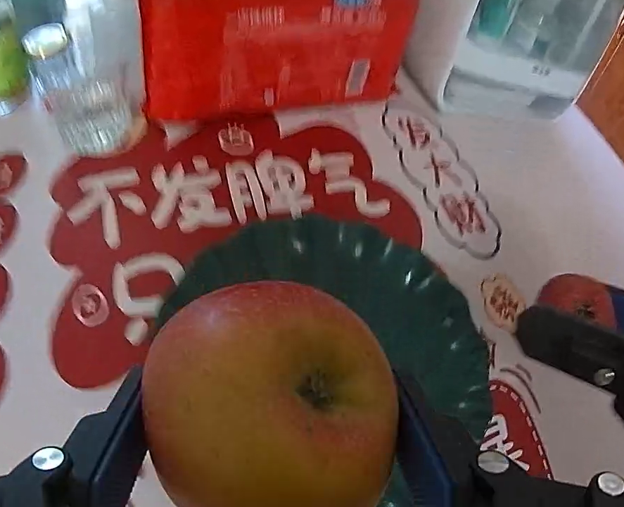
between point <93, 22> and point <69, 291> which is further from camera
Answer in JSON.
Answer:
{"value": "point <93, 22>"}
Tell me the distance from the camera to point <554, 253>. (Unit: meters) Answer in JSON.
Answer:
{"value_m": 0.413}
Measured from the camera, is point <464, 13> farther than point <213, 332>? Answer in JSON.
Answer:
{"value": true}
how far apart point <69, 291> and point <575, 412>
(Unit: meters) Answer in JSON.
Answer:
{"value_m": 0.434}
